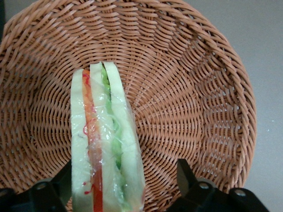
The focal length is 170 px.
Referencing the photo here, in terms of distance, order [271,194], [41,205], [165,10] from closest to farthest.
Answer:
[41,205], [165,10], [271,194]

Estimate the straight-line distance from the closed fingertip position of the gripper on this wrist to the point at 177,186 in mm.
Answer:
96

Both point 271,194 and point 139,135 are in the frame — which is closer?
point 139,135

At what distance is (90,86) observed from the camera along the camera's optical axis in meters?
0.16

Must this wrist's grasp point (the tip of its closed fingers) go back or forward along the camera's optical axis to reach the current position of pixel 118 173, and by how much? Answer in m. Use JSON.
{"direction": "back", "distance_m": 0.040}

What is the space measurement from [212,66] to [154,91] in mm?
70

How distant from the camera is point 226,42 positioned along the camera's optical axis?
0.16 metres

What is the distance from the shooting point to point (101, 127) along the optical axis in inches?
5.36

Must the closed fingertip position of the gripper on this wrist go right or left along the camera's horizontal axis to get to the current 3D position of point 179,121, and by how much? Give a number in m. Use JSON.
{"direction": "right", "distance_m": 0.058}

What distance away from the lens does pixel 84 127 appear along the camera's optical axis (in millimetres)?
135

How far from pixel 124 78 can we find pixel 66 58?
0.07 meters

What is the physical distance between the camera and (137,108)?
0.21m

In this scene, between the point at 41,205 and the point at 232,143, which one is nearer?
the point at 41,205

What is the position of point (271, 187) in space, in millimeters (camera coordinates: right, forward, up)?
(184, 244, -113)

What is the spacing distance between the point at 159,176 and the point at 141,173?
97 millimetres

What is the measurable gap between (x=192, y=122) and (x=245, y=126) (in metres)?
0.06

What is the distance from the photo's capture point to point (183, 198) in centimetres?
8.9

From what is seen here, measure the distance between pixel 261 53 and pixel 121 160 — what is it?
226 millimetres

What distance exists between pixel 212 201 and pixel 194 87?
14.1 cm

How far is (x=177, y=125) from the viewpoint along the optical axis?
21.3 centimetres

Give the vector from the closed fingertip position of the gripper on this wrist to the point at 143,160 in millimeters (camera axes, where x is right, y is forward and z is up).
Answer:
(13, 55, -14)

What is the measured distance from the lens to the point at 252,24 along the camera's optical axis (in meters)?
0.22

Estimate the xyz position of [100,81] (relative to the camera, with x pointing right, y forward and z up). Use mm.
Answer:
(-40, 163, 26)

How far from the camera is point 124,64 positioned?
205 millimetres

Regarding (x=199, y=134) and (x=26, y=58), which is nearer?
(x=26, y=58)

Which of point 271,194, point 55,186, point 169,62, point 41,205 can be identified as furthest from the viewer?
point 271,194

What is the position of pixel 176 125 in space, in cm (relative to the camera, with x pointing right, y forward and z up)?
(4.1, 21.3, -2.1)
